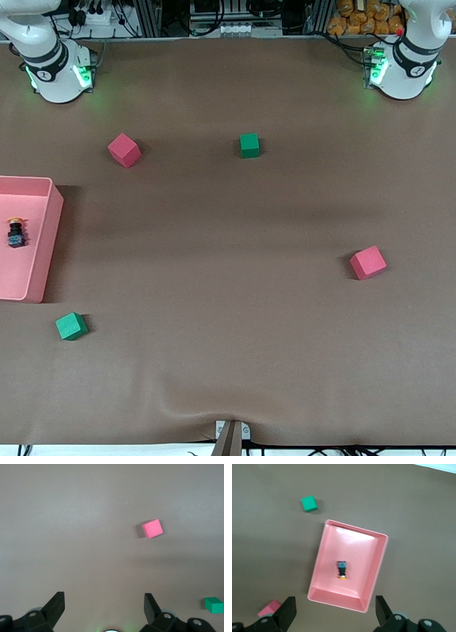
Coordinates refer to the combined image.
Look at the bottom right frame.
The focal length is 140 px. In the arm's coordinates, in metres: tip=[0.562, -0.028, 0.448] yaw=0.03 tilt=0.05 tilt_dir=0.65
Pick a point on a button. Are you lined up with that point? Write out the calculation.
Button: pixel (343, 570)
Going straight down, the gripper lands at: (337, 552)
Error right in the image ≈ 0.022 m
Error up in the image ≈ -0.071 m
Image right, in the arm's axes = (cos(yaw), sin(yaw)) = (cos(0.03), sin(0.03)) = (1.000, 0.030)
Image up, in the arm's axes = (-sin(yaw), cos(yaw)) = (-0.030, 1.000)
Move = error right × image right + error up × image up = 0.022 × (1.000, 0.030) + (-0.071) × (-0.030, 1.000) = (0.024, -0.070) m
Goal = tip + move = (0.562, -0.028) + (0.024, -0.070) = (0.586, -0.098) m
Distance to move = √(0.024² + (-0.070)²) = 0.074 m
Lined up (within 0.02 m)? 0.074 ≥ 0.02, so no
